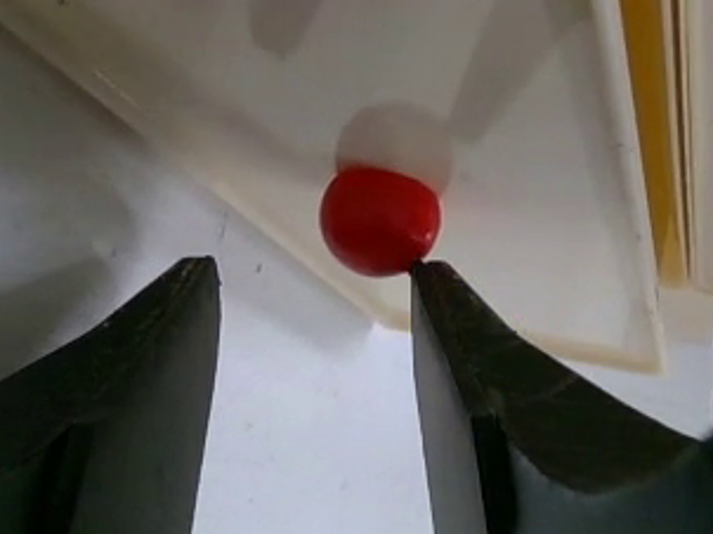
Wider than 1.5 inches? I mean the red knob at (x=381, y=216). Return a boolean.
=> false
